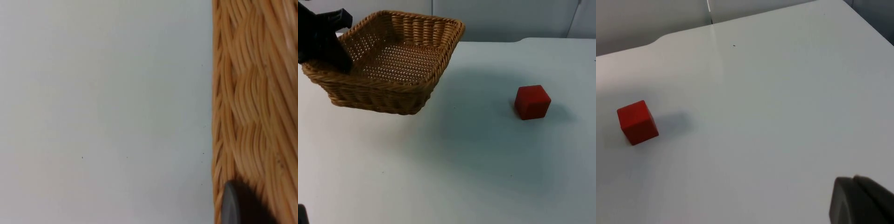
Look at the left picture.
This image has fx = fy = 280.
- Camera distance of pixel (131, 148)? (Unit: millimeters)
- Looks like 235 millimeters.
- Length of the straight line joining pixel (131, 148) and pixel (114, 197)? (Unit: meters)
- Just about 0.040 meters.
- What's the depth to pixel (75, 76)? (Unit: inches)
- 8.6 inches.
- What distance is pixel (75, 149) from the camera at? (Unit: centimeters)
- It's roughly 21.6 centimeters from the lens.
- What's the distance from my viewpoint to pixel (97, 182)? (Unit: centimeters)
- 22.2 centimeters, roughly.
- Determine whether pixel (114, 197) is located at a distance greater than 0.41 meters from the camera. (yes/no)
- no
